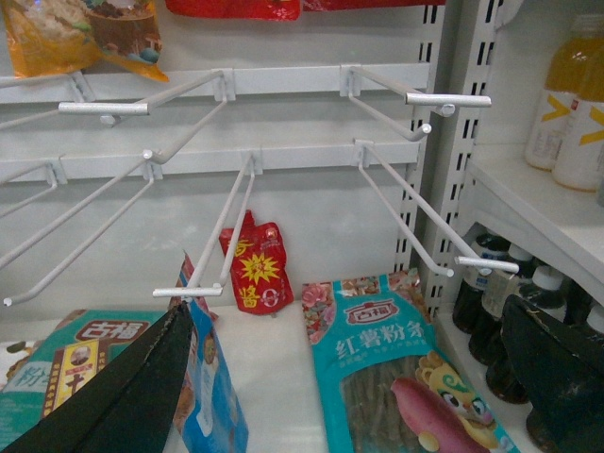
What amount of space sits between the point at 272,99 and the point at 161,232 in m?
0.26

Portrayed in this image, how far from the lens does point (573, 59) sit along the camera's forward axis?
43.5cm

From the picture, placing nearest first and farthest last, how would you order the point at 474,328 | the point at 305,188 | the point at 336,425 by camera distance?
1. the point at 336,425
2. the point at 305,188
3. the point at 474,328

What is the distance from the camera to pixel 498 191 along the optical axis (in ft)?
1.57

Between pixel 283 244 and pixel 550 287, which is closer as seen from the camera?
pixel 550 287

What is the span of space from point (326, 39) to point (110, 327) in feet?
1.54

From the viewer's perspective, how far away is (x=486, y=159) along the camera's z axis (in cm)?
55.7

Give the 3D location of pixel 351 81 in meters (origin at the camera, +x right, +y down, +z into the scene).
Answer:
(0.049, -0.186, 0.446)

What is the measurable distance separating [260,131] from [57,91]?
23.3cm

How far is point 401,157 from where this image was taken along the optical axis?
51.6 cm

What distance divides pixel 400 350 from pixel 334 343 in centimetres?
9.4

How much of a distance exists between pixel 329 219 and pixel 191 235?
21.1cm

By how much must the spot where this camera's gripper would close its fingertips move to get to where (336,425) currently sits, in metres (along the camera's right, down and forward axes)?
(0.022, 0.191, 0.332)

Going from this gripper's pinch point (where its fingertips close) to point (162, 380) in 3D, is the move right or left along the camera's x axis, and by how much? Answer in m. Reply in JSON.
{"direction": "left", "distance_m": 0.041}

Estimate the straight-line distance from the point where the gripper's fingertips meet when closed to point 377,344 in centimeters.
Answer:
42.9

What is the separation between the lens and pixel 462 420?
41.4 centimetres

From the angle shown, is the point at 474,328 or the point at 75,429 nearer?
the point at 75,429

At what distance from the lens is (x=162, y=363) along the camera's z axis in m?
0.08

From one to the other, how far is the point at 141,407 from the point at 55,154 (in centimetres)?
51.8

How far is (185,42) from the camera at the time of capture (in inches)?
16.89

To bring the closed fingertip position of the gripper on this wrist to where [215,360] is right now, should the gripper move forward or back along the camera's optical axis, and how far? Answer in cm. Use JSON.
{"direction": "forward", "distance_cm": 29.6}

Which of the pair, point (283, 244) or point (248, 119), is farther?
point (283, 244)

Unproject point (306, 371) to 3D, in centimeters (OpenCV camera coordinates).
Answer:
(-0.5, 18.4, 52.4)

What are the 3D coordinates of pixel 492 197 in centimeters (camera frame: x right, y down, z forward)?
(24.0, -5.4, 49.6)

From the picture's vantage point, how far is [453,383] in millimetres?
458

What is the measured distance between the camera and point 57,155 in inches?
18.88

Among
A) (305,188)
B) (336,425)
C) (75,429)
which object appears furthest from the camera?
(305,188)
